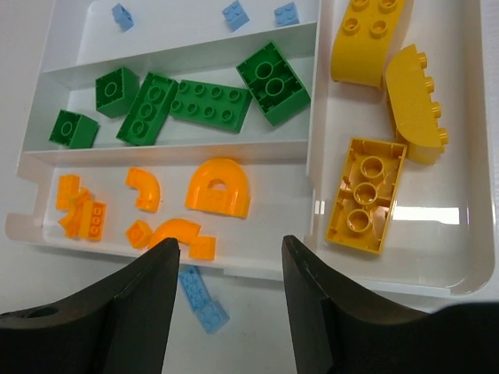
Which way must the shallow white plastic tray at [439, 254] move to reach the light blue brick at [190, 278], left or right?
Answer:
left
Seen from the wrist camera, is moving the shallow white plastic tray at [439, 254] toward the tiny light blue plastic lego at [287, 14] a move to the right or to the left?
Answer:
left
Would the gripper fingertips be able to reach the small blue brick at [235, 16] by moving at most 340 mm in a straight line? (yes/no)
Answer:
Yes.
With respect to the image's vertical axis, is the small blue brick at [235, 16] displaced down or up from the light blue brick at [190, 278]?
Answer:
up
